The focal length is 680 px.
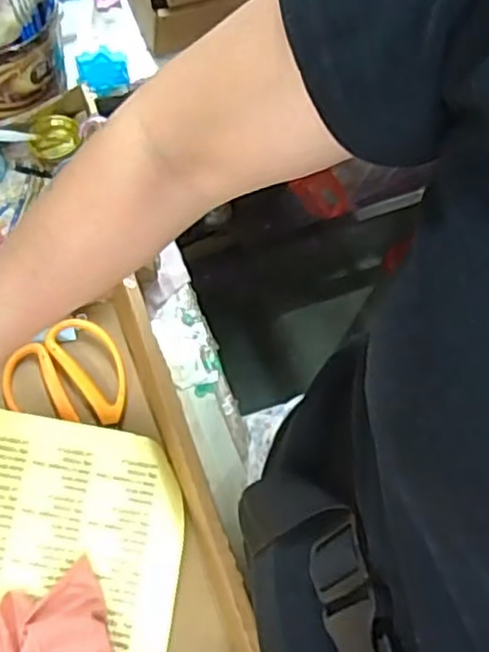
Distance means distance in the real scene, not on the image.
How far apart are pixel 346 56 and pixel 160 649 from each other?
42.1 cm

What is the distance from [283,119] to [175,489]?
0.324m

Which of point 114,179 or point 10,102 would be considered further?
point 10,102

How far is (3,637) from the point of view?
468 mm

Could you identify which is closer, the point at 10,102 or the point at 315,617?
the point at 315,617

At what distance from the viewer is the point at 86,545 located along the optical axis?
19.62 inches

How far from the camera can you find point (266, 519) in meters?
0.379

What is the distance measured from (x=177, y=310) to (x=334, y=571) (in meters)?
0.319

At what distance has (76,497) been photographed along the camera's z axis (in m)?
0.502

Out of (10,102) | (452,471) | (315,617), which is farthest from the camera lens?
(10,102)

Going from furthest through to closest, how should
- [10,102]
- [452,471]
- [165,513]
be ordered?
[10,102] > [165,513] > [452,471]

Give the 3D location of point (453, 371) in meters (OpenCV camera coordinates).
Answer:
(0.056, 0.012, 0.200)

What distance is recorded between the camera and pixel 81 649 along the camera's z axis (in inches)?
18.46

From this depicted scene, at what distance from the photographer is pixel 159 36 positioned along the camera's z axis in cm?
65.8

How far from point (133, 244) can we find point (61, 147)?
311mm

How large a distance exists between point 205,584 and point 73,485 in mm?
126

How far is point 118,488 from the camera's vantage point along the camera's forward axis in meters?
0.505

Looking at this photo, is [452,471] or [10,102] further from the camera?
[10,102]

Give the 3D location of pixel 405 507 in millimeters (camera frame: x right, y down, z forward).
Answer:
(51, 59, 240)

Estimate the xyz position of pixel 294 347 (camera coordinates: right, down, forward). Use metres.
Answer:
(0.093, 0.039, 1.402)

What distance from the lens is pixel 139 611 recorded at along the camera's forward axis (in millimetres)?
495

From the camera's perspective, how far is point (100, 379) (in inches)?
21.80

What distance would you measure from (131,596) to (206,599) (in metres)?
0.061
